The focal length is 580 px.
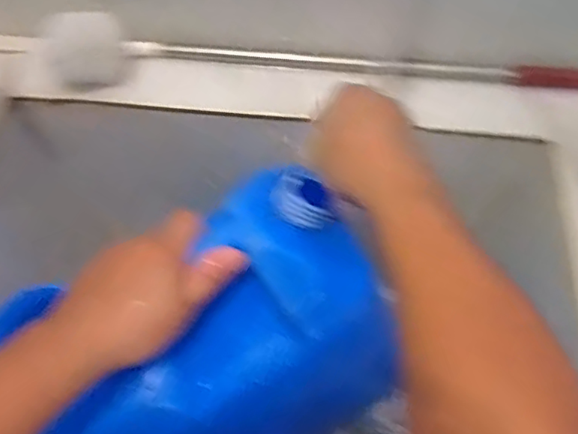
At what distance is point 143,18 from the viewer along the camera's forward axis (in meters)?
0.612

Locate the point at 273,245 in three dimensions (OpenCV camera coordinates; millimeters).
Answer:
(-12, 22, 441)

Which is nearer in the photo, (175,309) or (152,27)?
(175,309)

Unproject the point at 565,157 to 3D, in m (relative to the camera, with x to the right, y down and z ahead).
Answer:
(0.290, -0.062, 0.600)

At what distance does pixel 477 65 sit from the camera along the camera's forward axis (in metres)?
0.647

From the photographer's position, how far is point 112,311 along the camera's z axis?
0.371 meters

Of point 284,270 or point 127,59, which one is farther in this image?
point 127,59

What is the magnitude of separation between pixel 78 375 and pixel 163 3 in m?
0.405

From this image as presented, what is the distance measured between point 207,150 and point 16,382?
0.334 meters

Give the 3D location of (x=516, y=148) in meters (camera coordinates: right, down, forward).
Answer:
(0.245, -0.073, 0.615)

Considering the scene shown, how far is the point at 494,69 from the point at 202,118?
0.332m

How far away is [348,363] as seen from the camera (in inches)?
19.12

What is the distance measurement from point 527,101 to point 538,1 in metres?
0.107

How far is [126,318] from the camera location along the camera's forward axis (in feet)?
1.228

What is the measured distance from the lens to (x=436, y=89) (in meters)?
0.645

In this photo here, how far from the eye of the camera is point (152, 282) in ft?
1.281

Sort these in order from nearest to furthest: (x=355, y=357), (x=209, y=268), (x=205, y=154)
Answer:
(x=209, y=268) < (x=355, y=357) < (x=205, y=154)

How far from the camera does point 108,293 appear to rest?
37.8 centimetres

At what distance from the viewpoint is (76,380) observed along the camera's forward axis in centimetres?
35.7

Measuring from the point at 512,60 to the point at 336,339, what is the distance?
1.278 feet

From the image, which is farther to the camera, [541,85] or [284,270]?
[541,85]

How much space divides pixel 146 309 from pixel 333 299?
0.492 feet

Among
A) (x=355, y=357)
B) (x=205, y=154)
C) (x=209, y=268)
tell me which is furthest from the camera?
(x=205, y=154)
